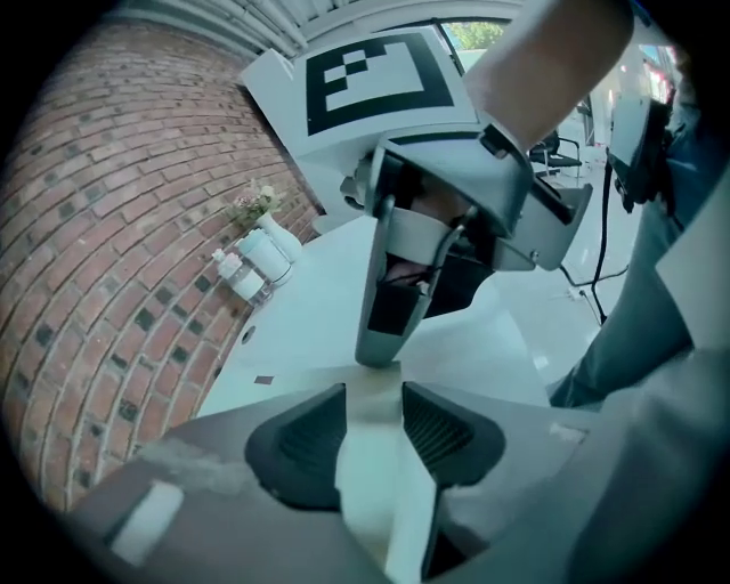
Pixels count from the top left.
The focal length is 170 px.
Depth-wise, the point at <516, 242> or the point at <242, 242>: which comes first? Answer in a sentence.
For the point at <516, 242> versus the point at <242, 242>, closer to the camera is the point at <516, 242>.
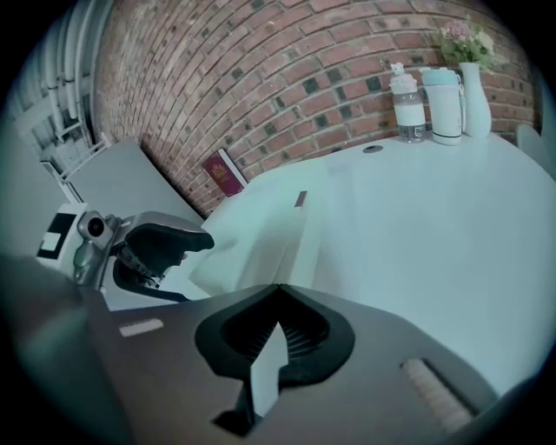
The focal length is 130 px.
Depth-wise, the point at <279, 341> or the point at <275, 105>: which comes first? Answer in a sentence.
For the point at <279, 341> versus the point at <275, 105>, closer to the camera is the point at <279, 341>.
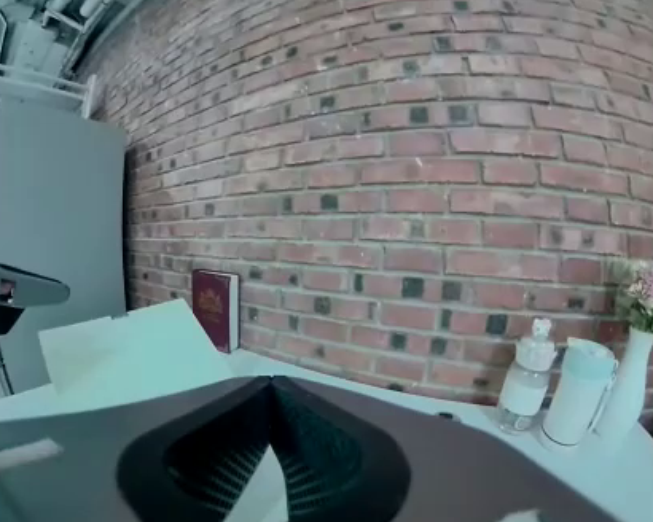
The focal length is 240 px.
Depth-wise, the point at <180, 277> or the point at <279, 32>: which comes first? Answer in a sentence.
For the point at <180, 277> versus the point at <279, 32>, closer to the camera is the point at <279, 32>.
